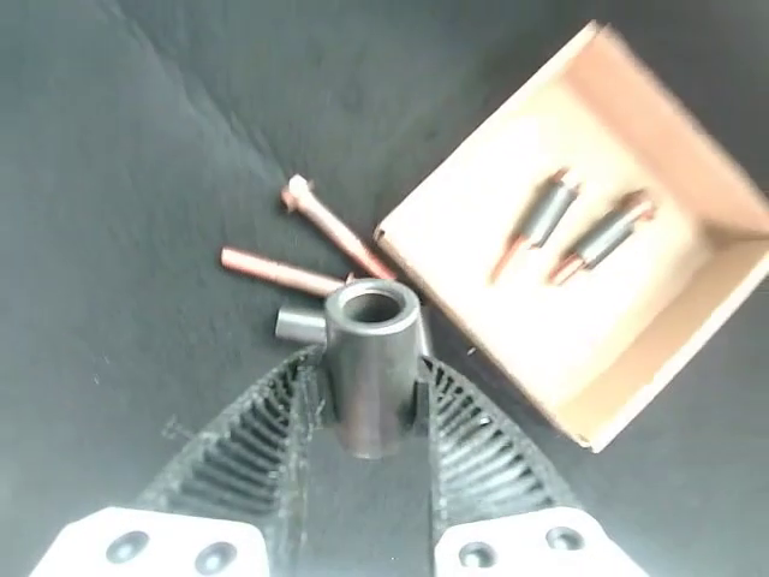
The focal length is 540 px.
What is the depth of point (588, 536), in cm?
7.5
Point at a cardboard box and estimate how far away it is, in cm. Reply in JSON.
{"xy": [505, 331], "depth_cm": 29.8}
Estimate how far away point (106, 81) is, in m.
0.30
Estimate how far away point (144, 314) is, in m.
0.29
